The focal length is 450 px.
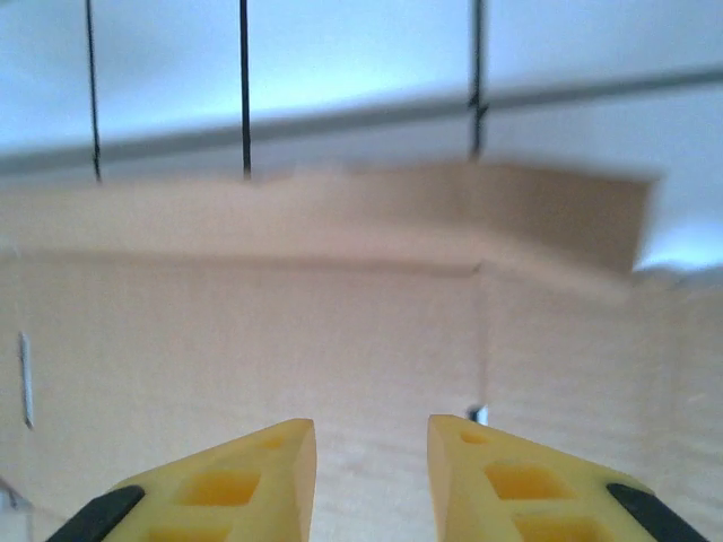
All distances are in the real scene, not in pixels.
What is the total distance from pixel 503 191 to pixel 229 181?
0.389 feet

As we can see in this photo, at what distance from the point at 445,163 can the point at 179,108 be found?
0.434 feet

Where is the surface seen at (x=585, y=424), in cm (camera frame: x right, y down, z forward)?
(7.5, 4.9, 14.7)

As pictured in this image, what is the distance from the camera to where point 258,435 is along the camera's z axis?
81 millimetres

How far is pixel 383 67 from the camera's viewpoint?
0.17 meters

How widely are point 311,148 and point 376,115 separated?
0.03 m

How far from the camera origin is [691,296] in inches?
5.21

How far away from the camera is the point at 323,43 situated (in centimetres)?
17.6

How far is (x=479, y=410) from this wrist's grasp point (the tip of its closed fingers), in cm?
8.1

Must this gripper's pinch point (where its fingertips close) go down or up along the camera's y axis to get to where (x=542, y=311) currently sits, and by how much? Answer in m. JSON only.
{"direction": "up", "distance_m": 0.022}

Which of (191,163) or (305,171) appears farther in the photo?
(191,163)

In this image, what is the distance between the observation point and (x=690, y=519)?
13.7 cm

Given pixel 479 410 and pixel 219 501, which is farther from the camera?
pixel 479 410

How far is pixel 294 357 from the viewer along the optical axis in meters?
0.19

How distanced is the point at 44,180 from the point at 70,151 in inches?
1.12

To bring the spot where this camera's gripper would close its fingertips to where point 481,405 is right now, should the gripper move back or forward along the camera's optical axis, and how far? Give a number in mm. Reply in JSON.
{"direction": "forward", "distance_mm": 68}

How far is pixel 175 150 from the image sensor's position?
0.21 meters

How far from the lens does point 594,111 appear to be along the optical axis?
14.0 cm

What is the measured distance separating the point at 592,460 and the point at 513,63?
135 millimetres

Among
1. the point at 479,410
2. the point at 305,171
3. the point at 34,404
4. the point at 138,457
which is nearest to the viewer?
the point at 479,410

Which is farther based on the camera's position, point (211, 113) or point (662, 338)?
point (211, 113)

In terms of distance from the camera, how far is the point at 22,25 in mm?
253

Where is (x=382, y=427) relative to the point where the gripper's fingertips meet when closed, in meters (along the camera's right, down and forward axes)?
(0.006, 0.026, 0.085)

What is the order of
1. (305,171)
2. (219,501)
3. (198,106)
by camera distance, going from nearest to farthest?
(219,501)
(305,171)
(198,106)

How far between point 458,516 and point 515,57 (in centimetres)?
14.1

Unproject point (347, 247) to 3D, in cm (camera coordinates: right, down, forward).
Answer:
(-0.6, -1.1, 17.9)

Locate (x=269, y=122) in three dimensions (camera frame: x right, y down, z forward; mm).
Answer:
(-39, -65, 189)
